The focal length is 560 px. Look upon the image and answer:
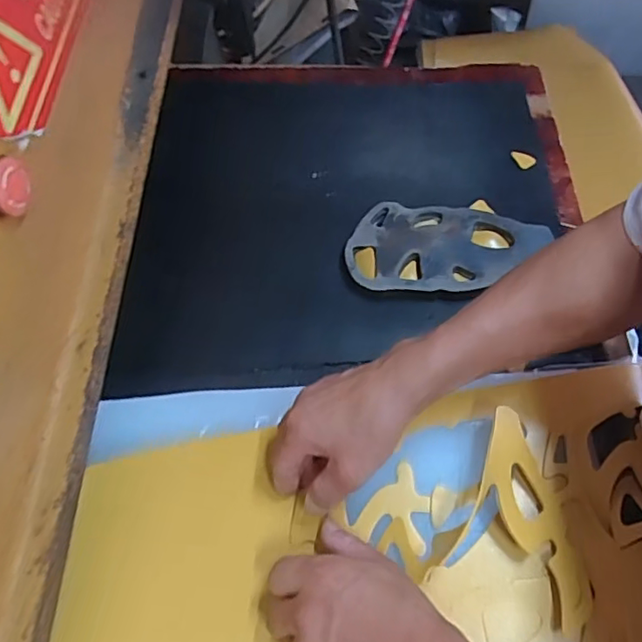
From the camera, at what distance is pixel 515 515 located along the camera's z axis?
473 mm

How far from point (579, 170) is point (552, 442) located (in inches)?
49.83

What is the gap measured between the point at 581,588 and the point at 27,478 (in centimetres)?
41.8

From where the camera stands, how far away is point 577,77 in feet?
5.088

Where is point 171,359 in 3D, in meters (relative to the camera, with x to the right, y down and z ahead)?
(-0.135, 0.031, 0.595)

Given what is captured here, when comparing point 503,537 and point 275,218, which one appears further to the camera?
point 275,218

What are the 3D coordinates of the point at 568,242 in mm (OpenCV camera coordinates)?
(188, -59, 396)

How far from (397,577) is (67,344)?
324mm

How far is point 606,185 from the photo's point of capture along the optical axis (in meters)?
1.504

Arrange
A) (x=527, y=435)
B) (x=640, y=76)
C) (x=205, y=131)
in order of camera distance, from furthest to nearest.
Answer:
(x=640, y=76) > (x=205, y=131) > (x=527, y=435)

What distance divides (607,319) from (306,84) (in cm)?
55.3

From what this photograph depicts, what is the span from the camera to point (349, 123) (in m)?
0.728

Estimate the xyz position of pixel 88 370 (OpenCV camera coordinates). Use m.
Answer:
(-0.177, 0.034, 0.510)

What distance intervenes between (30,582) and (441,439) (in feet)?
1.009

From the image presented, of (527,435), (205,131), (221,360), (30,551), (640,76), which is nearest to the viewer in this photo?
(30,551)

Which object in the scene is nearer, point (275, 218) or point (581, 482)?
point (581, 482)

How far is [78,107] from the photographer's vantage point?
1.936ft

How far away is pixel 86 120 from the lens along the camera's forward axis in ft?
1.966

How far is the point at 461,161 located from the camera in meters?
0.680

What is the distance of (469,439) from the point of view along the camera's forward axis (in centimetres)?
51.1

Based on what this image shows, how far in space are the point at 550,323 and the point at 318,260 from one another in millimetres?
308

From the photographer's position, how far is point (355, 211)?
0.664m

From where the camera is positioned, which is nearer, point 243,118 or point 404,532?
point 404,532
